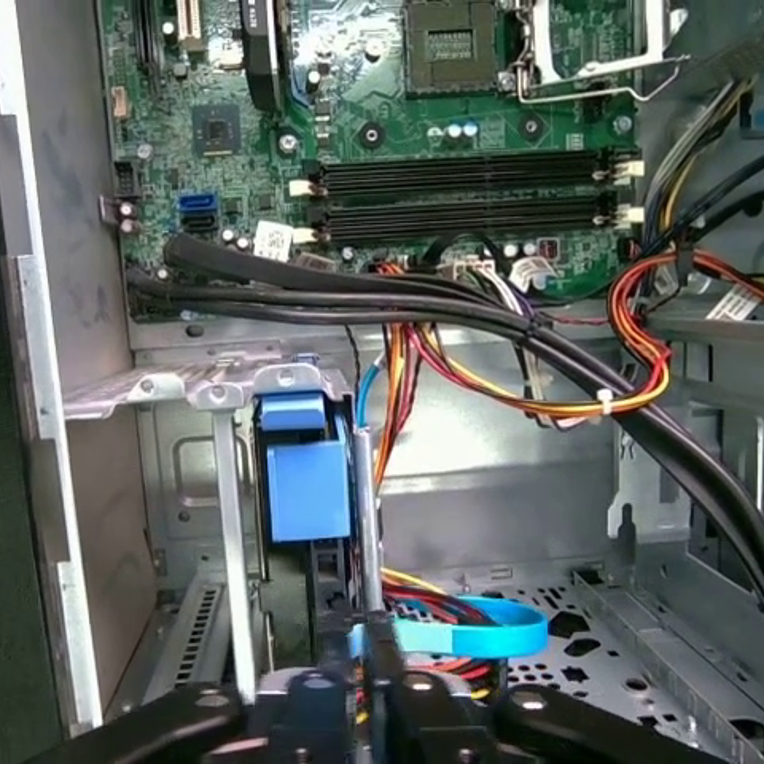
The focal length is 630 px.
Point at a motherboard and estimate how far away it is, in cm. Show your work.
Position in the image: (320, 134)
Edge pixels: (112, 148), (634, 148)
Span in pixels = 634 − 112 = 522 px
Actual span ≈ 24.0 cm
Depth = focal length × actual span ÷ span in pixels = 630 × 24.0 ÷ 522 = 29.0 cm
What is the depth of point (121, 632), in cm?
25.2
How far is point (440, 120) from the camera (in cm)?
29.1
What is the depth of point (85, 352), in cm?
24.7
